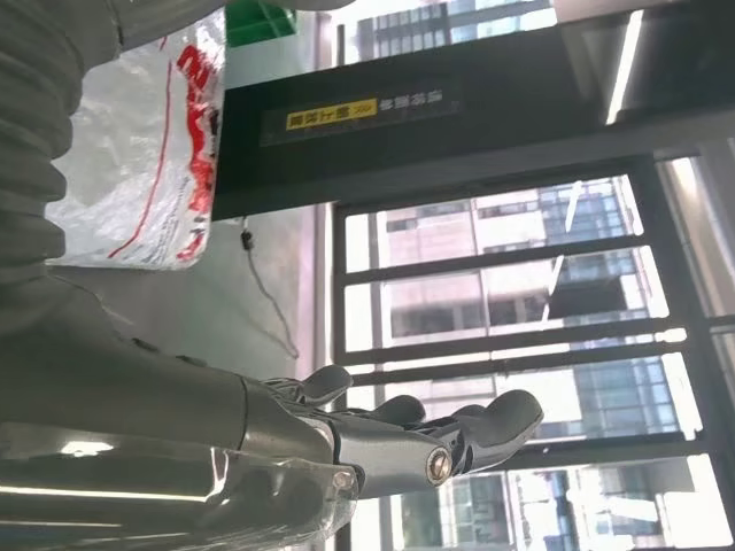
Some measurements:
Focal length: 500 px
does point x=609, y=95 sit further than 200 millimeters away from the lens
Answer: yes
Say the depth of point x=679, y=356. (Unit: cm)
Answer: It's 219.6 centimeters away.
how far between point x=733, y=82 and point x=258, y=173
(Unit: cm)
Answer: roughly 42.3 centimeters
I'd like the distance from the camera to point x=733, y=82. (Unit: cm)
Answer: That's 39.6 centimeters.
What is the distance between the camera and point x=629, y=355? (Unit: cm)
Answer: The depth is 227.0 centimeters.
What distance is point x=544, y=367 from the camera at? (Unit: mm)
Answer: Its depth is about 2384 millimeters.
